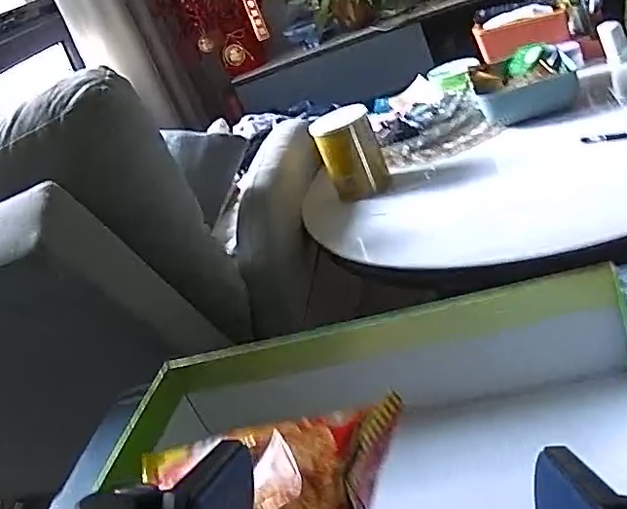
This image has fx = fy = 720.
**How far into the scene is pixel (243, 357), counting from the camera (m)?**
0.381 m

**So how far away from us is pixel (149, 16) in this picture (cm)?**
214.3 cm

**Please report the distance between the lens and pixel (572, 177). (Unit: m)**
0.741 m

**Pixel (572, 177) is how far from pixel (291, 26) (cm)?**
162.5 cm

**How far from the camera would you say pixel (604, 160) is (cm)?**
74.6 cm

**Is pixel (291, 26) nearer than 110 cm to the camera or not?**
no

